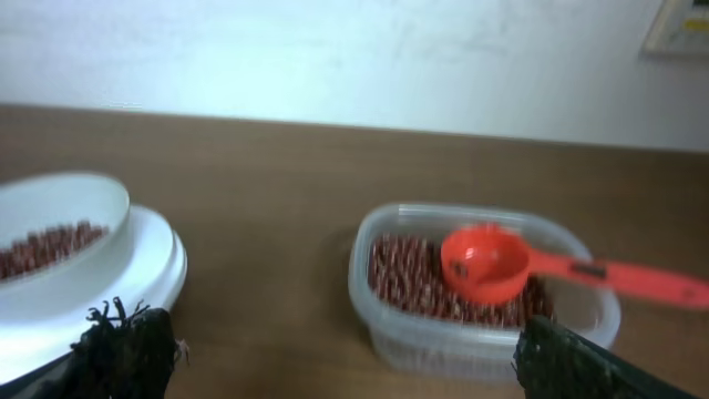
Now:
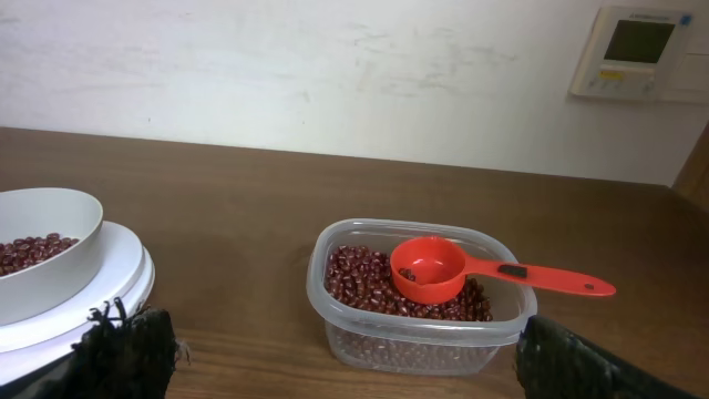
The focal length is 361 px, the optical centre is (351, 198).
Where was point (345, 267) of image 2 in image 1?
[389, 260]
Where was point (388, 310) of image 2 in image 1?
[438, 312]
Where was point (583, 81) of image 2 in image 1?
[662, 34]
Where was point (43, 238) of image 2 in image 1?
[74, 225]
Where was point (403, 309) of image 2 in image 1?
[456, 309]
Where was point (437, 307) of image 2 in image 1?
[493, 309]
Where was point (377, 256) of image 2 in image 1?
[424, 246]
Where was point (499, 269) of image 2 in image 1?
[570, 268]
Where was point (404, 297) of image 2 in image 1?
[457, 296]
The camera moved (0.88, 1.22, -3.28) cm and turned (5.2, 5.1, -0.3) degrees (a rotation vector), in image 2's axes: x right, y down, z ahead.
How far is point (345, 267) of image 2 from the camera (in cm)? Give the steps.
Same point in image 1: (389, 260)
Lens distortion: small
With the camera's turn undone = (389, 260) rotated by (-5.2, -5.1, 0.3) degrees = (357, 294)
Parallax in y = 294 - 267 = 27 px
Pixels from centre = 294 - 198 = 96 px
Depth = (focal length * move down - pixels from centre * move ahead) / parallax = (361 * 1.22 - 96 * (-3.28)) / 27 = (440.42 - (-314.88)) / 27 = 755.3 / 27 = 28.0 cm
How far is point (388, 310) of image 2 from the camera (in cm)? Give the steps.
Same point in image 1: (438, 312)
Lens distortion: small
With the camera's turn undone = (438, 312) rotated by (-5.2, -5.1, 0.3) degrees = (406, 347)
Parallax in y = 347 - 310 = 37 px
Pixels from centre = 347 - 198 = 149 px
Depth = (focal length * move down - pixels from centre * move ahead) / parallax = (361 * 1.22 - 149 * (-3.28)) / 37 = (440.42 - (-488.72)) / 37 = 929.14 / 37 = 25.1 cm
